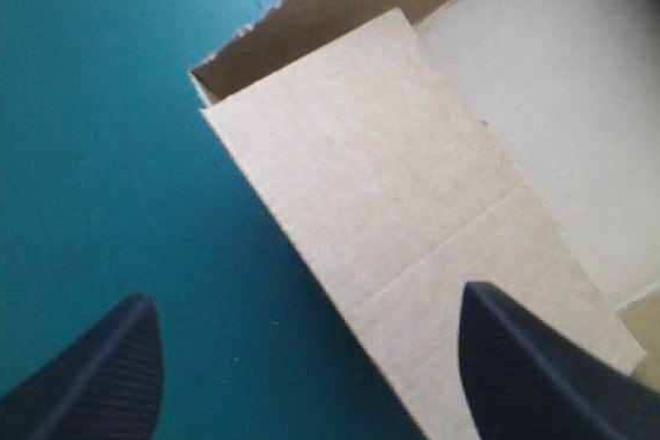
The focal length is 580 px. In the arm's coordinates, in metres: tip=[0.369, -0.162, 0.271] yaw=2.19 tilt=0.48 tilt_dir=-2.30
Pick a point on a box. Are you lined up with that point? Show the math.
Box: at (452, 113)
Spot straight below the gripper: (336, 292)
Error right in the picture ≈ 0.048 m
Error up in the picture ≈ 0.069 m
Picture right, in the arm's axes = (cos(yaw), sin(yaw)) = (cos(2.19), sin(2.19)) = (-0.580, 0.814)
Picture up, in the arm's axes = (-sin(yaw), cos(yaw)) = (-0.814, -0.580)
Move = error right × picture right + error up × picture up = 0.048 × (-0.580, 0.814) + 0.069 × (-0.814, -0.580) = (-0.084, -0.001) m
Goal = tip + move = (0.369, -0.162) + (-0.084, -0.001) = (0.285, -0.163) m
Distance to move = √((-0.084)² + (-0.001)²) = 0.084 m
Lined up (within 0.02 m)? 0.084 ≥ 0.02, so no
